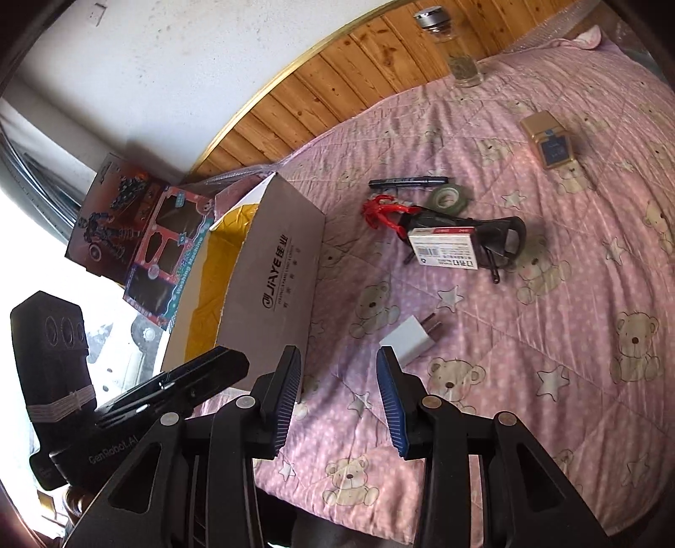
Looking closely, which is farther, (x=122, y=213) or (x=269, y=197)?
(x=122, y=213)

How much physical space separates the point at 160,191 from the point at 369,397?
3.338 ft

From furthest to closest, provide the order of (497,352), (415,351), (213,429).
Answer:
(415,351) → (497,352) → (213,429)

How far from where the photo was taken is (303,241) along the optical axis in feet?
1.208

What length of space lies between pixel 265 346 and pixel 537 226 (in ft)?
1.018

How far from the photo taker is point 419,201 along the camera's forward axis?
0.310 m

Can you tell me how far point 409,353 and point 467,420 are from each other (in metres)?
0.147

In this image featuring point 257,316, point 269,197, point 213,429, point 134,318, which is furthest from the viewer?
point 134,318

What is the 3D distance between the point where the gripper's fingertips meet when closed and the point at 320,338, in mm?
191

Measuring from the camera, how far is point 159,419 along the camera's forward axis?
62 mm

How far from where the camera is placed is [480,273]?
0.219 metres

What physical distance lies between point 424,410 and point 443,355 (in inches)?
5.95

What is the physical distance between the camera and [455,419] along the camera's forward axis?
0.223ft

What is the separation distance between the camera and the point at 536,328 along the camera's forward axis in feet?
0.534

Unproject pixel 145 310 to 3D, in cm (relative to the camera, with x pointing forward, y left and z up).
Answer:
(73.8, 68.2, -8.7)

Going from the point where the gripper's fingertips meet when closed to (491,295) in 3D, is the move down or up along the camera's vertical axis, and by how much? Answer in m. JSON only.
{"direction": "up", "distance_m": 0.028}

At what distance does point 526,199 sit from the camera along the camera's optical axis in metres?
0.210

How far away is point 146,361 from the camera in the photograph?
3.580 metres

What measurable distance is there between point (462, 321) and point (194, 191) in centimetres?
94.9

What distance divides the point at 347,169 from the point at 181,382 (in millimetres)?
466

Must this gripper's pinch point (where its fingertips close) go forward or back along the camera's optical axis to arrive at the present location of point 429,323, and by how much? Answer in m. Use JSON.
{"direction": "forward", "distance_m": 0.104}

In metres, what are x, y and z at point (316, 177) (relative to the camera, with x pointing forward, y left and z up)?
(0.547, 0.047, 0.244)

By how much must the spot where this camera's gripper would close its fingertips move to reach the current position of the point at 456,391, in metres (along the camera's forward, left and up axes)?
(0.057, -0.098, -0.051)

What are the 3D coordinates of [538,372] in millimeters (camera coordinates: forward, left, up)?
(147, -154, -66)

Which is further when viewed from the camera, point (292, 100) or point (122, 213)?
point (122, 213)

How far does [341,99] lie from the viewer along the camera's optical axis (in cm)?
56.2
